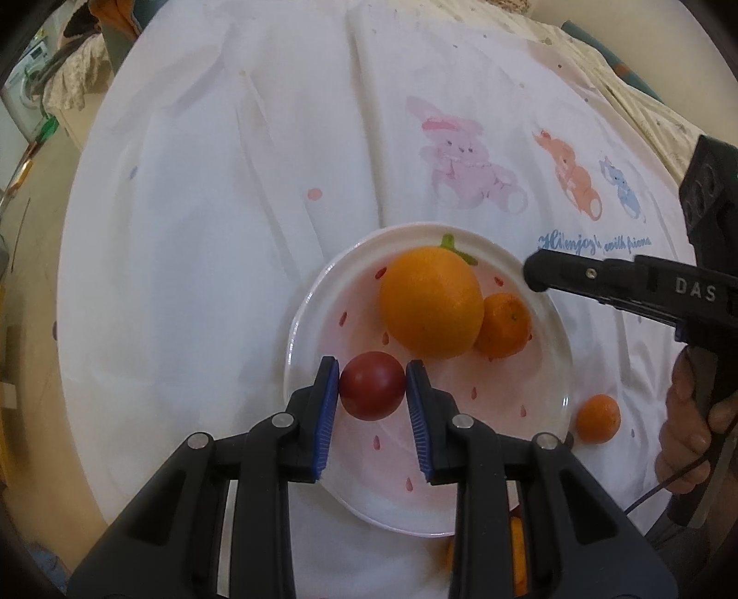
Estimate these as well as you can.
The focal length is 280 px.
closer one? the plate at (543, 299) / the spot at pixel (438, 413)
the spot at pixel (438, 413)
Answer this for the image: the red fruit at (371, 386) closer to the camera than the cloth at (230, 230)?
yes
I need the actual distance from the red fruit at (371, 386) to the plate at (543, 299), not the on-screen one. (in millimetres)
156 millimetres
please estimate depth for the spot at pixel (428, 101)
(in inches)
10.2 inches
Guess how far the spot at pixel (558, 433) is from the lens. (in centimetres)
15.2 centimetres
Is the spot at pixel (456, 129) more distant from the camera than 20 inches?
no
